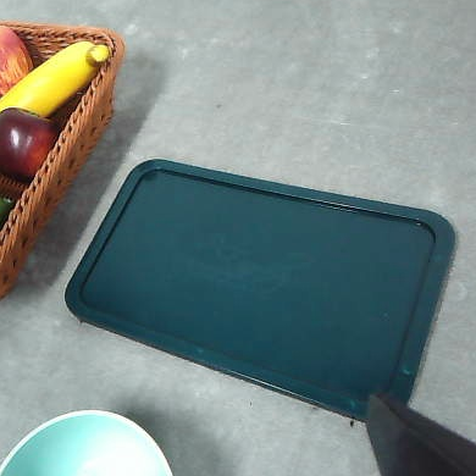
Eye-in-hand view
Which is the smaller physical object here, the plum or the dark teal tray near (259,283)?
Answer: The plum.
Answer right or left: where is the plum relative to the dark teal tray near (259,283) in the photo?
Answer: Left.
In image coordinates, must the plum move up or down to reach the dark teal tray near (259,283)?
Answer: Down.
